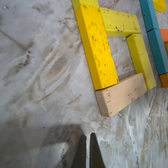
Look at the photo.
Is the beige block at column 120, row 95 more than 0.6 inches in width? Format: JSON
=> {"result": true}
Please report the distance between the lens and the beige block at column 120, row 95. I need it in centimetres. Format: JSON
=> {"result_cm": 11.7}
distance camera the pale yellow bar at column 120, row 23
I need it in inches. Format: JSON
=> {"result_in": 5.4}
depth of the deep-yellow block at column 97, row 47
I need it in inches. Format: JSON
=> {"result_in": 4.2}
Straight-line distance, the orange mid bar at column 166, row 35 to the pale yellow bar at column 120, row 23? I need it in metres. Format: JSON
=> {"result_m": 0.187}
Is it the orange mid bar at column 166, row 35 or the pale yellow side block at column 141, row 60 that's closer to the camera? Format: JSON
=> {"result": "pale yellow side block"}
